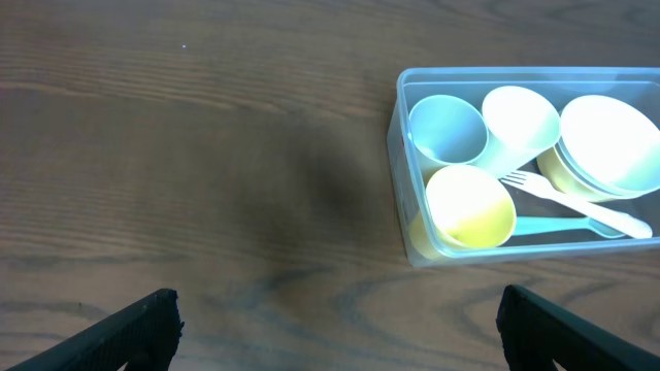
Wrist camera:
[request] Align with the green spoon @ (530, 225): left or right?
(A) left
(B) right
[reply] (B) right
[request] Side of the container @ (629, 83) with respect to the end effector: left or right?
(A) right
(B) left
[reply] (A) right
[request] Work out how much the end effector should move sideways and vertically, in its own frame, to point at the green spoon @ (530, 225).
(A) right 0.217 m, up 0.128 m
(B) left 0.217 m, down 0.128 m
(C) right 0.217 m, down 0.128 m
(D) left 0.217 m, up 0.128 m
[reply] (C) right 0.217 m, down 0.128 m
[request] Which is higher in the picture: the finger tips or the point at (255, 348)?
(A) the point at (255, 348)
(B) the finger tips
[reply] (B) the finger tips
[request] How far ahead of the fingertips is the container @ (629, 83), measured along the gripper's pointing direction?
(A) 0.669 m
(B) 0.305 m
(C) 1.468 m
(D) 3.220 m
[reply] (B) 0.305 m
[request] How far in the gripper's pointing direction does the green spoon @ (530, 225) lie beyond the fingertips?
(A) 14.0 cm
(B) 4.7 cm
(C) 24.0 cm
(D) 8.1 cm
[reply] (C) 24.0 cm
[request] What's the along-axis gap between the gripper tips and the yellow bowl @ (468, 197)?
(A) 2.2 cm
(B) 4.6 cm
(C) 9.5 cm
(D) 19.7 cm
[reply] (D) 19.7 cm
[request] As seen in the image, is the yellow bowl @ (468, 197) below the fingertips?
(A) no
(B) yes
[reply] (A) no
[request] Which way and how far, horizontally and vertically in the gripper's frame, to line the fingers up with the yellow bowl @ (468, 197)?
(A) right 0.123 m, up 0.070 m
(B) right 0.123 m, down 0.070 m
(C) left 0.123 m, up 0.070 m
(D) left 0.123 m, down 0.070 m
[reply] (B) right 0.123 m, down 0.070 m
